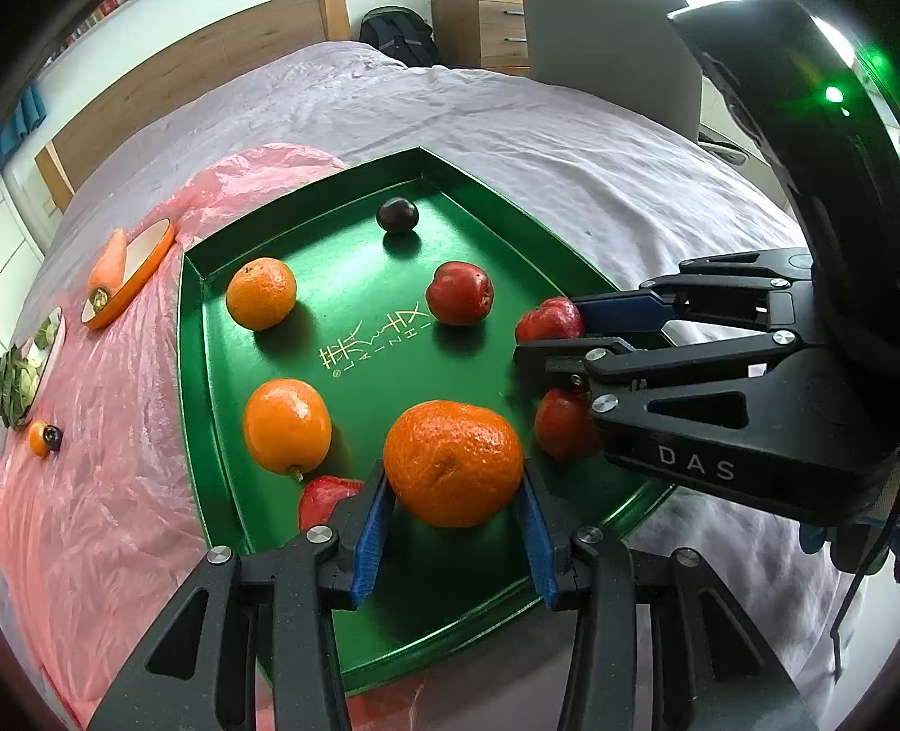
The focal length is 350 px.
If a tool sweeps the red apple leftward in the camera image, does the red apple get closer to the dark plum?
yes

If the dark plum is to end up where the red apple is now, must it go right or left in the camera view?
right

With y measured upward from the image's bottom edge, which of the large orange at [453, 463] or the dark plum comes first when sorting by y descending?
the dark plum

